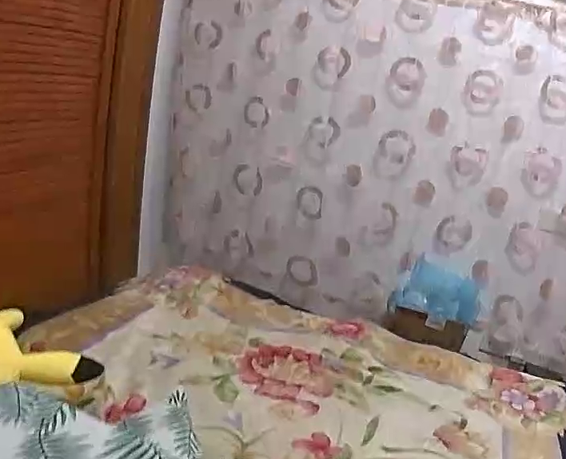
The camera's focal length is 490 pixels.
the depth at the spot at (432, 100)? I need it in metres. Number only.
1.969

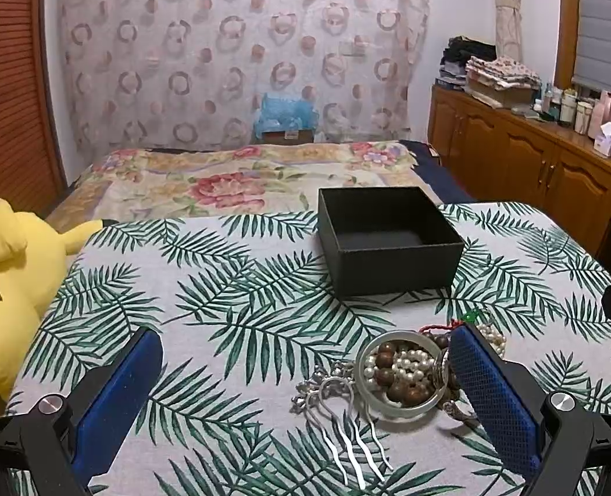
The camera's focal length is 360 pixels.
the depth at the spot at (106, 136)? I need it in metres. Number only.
1.966

